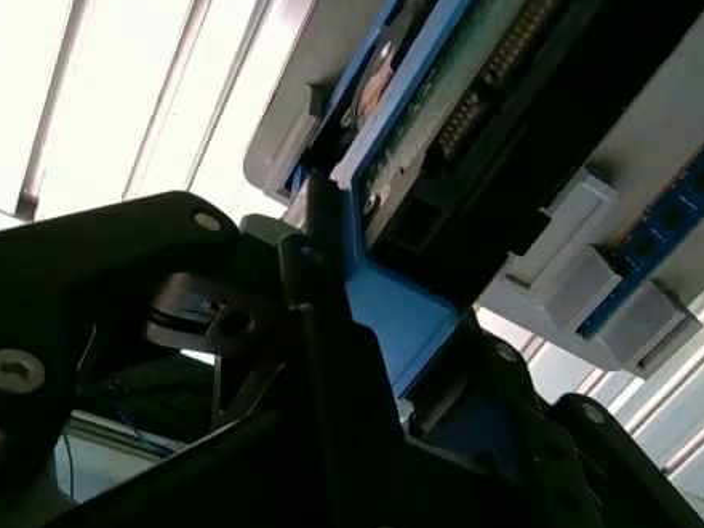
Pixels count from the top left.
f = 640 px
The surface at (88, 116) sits 25 centimetres from the camera.
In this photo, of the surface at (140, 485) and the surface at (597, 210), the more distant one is the surface at (597, 210).
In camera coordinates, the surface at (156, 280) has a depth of 9 centimetres.
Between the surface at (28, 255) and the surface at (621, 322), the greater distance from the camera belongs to the surface at (621, 322).
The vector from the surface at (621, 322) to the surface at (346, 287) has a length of 23 centimetres.
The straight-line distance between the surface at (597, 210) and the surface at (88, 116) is 21 centimetres.
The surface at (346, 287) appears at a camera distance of 11 centimetres.
